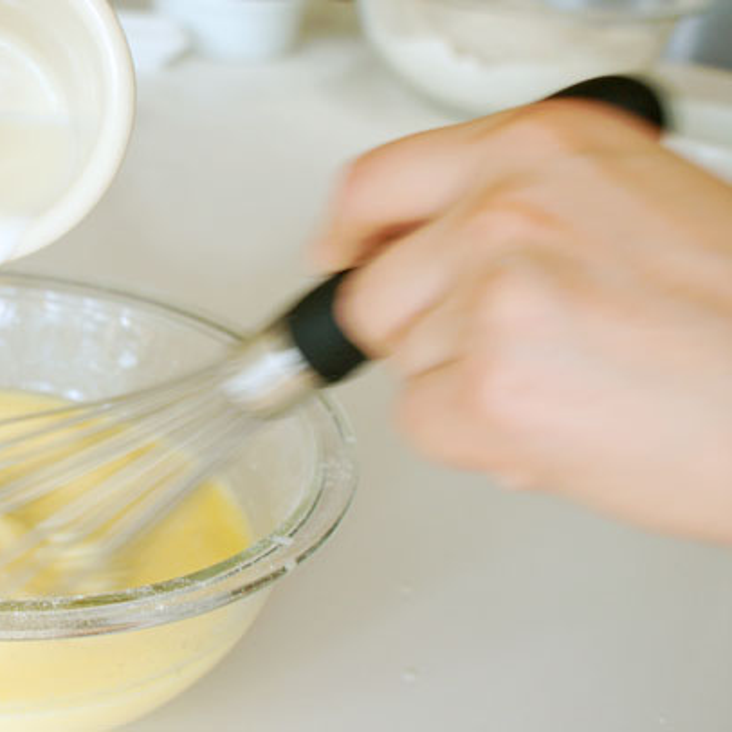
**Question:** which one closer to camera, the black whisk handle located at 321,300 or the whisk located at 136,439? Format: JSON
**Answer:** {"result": "black whisk handle"}

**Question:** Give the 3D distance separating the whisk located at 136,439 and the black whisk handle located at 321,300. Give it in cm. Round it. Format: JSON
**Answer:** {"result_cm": 9}

